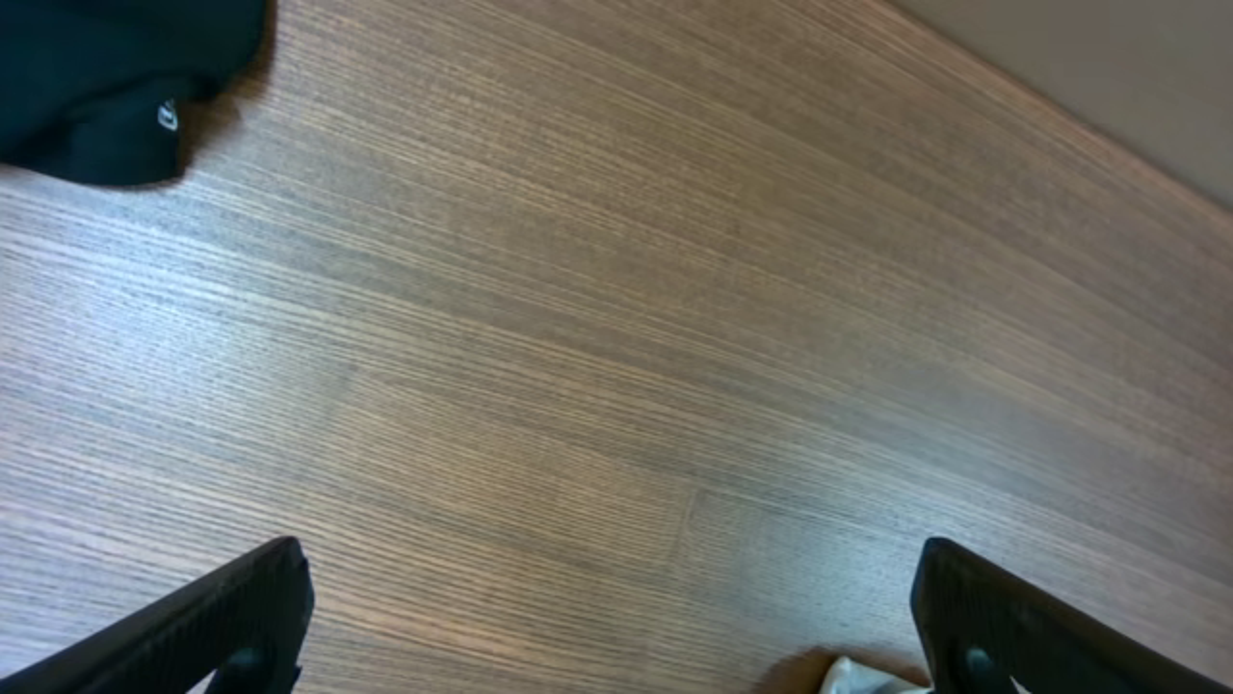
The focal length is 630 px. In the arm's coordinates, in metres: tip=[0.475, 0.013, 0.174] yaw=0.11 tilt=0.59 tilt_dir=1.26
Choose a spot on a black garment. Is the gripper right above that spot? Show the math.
Black garment: pixel (104, 58)
Spot straight below the gripper: (499, 456)
Offset right in the picture ≈ -0.146 m
Offset up in the picture ≈ 0.144 m
Picture right, in the arm's axes = (cos(yaw), sin(yaw)) = (cos(0.11), sin(0.11)) = (0.994, 0.110)
Picture up, in the arm's axes = (-sin(yaw), cos(yaw)) = (-0.110, 0.994)
Move = offset right × picture right + offset up × picture up = -0.146 × (0.994, 0.110) + 0.144 × (-0.110, 0.994) = (-0.161, 0.127) m
Goal = tip + move = (0.475, 0.013) + (-0.161, 0.127) = (0.314, 0.140) m
Distance to move = √((-0.161)² + 0.127²) = 0.205 m
Lined up (within 0.02 m)? 0.205 ≥ 0.02, so no
